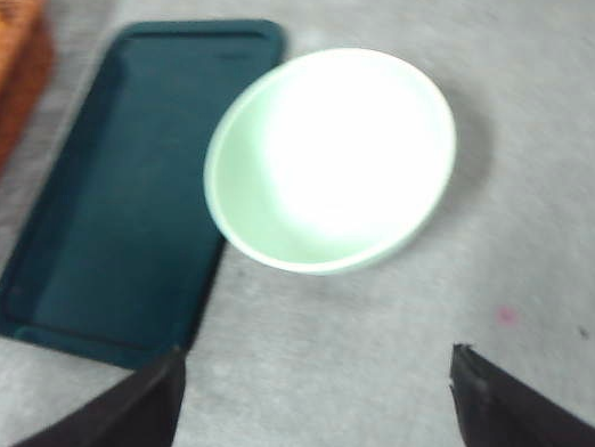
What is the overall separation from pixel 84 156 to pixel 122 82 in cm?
6.9

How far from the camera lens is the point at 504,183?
0.298 meters

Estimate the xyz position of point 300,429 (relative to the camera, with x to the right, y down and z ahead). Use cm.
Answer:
(0.2, 11.3, 28.0)

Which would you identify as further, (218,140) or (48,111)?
(48,111)

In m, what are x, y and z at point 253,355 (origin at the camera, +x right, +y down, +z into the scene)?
(-0.026, 0.078, 0.305)

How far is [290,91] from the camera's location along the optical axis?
33.0 centimetres

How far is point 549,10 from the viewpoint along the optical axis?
13.13 inches

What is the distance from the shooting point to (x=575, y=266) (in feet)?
0.877

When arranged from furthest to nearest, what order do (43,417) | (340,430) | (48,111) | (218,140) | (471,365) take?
(48,111) > (43,417) > (218,140) > (340,430) > (471,365)

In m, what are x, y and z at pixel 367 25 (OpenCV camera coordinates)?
(0.051, -0.143, 0.377)

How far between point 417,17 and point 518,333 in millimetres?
228

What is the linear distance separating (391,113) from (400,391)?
0.170 metres

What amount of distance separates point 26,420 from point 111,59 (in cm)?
28.4

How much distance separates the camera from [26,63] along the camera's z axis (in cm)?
42.9

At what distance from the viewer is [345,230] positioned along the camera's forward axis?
12.55 inches

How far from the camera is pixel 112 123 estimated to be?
41.2 centimetres

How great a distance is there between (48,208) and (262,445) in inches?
9.57

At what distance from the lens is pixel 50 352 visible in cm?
35.0

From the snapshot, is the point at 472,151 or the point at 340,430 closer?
the point at 340,430

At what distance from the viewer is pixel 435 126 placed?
0.289m

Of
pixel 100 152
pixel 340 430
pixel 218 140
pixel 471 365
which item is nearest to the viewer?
pixel 471 365

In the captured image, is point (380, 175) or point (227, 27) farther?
point (227, 27)

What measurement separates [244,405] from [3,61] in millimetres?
305
